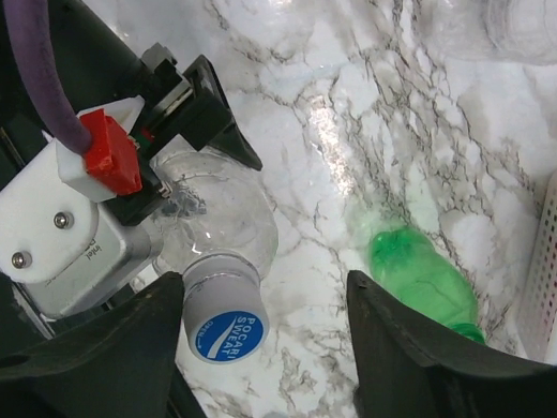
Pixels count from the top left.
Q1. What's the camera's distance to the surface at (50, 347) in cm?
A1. 8.2 cm

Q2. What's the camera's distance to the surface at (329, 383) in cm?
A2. 47.0 cm

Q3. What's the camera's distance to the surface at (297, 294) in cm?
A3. 42.3 cm

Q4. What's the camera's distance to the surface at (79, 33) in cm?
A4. 17.7 cm

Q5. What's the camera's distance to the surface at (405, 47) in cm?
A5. 34.5 cm

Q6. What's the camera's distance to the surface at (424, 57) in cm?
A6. 34.9 cm

